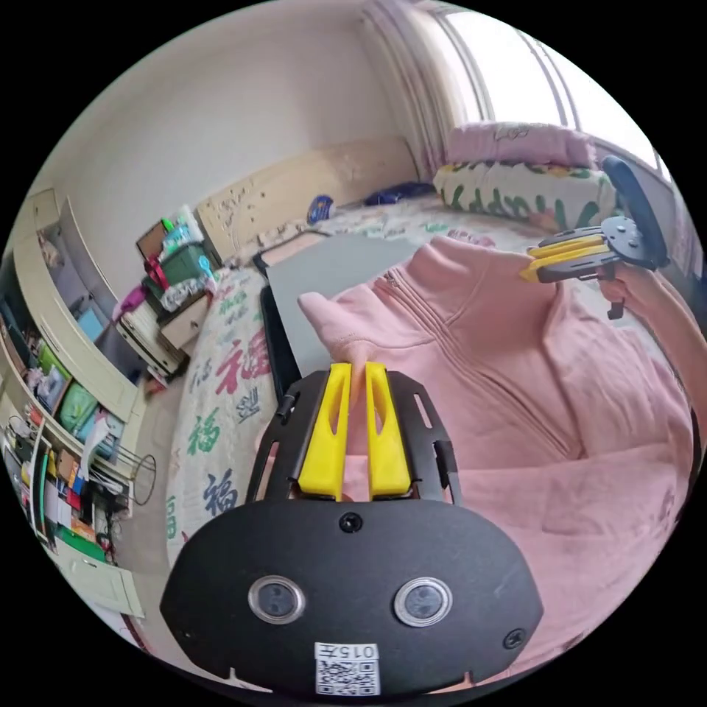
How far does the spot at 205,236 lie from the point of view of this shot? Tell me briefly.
From where the picture was taken, the spot at 205,236 is about 145.2cm away.
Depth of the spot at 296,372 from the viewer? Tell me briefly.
The spot at 296,372 sits 41.1cm from the camera.
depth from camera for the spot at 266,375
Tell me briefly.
Measured from the camera, the spot at 266,375 is 45.2cm away.
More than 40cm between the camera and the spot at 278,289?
Yep
